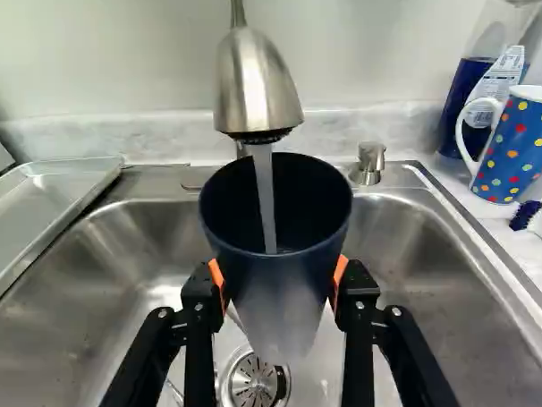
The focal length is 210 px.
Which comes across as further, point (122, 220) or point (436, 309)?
point (122, 220)

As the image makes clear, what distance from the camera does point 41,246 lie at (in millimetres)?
271

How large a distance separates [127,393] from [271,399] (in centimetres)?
33.3

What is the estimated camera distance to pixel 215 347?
37.4 centimetres

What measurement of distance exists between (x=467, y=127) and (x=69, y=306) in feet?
2.134

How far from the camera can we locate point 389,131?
1.327 ft

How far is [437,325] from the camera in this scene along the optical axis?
26.8cm

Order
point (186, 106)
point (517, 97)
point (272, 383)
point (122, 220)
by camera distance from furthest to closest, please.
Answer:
point (186, 106) > point (122, 220) > point (272, 383) > point (517, 97)

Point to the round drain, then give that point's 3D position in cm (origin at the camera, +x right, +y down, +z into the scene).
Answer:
(254, 385), at (-2.7, 29.5, 33.3)

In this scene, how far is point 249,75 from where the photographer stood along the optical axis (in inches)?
4.33

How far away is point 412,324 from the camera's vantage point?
4.20 inches

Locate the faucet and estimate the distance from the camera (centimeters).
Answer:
(256, 89), 10.9 centimeters

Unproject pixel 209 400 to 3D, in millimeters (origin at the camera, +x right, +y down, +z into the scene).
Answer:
(-24, 76, 79)

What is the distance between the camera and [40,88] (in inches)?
16.00

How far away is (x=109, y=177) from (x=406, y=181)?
0.515 meters

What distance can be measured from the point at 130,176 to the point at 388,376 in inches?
22.40

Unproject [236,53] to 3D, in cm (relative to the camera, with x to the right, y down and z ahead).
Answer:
(-1.8, -7.7, 11.3)

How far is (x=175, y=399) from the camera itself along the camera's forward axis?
321 millimetres

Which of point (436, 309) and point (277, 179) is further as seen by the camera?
point (436, 309)

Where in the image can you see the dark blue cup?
[278,285]
